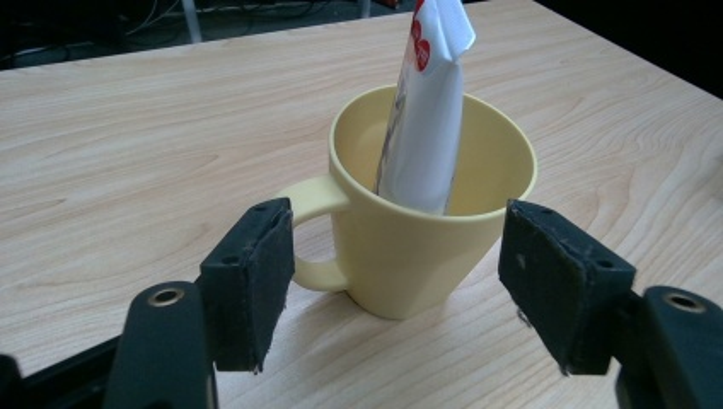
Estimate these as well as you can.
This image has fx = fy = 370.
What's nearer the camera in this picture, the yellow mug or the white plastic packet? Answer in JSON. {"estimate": "white plastic packet"}
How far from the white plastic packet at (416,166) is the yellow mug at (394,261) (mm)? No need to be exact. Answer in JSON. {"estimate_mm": 49}
